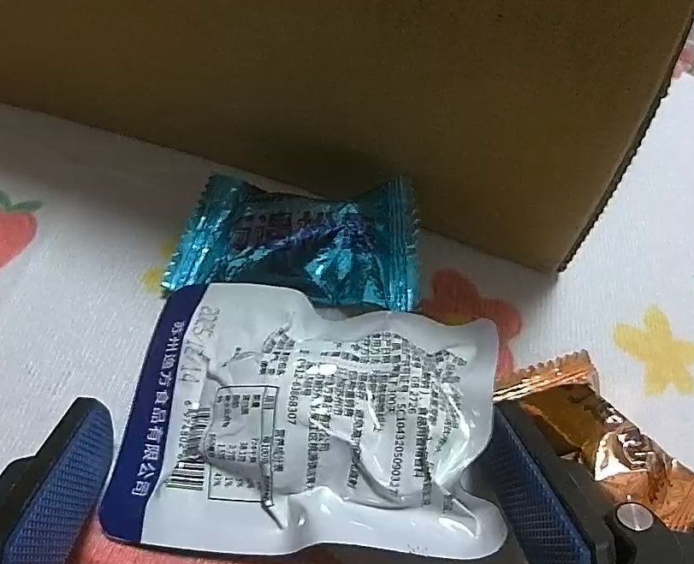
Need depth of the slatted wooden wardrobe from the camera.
no slatted wooden wardrobe in this image

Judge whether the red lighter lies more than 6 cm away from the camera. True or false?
red lighter not visible

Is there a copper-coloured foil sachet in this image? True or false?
true

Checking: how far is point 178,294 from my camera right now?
13.1 cm

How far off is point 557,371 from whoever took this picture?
12.8 cm

